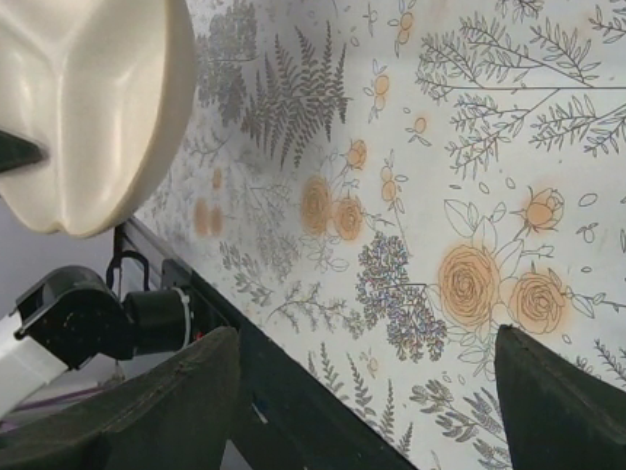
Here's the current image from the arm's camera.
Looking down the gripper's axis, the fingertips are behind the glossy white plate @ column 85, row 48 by 207 mm.
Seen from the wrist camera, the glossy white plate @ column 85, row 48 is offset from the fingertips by 156 mm to the left.
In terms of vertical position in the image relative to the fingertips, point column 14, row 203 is further up.
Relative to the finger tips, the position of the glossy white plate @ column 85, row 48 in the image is higher.
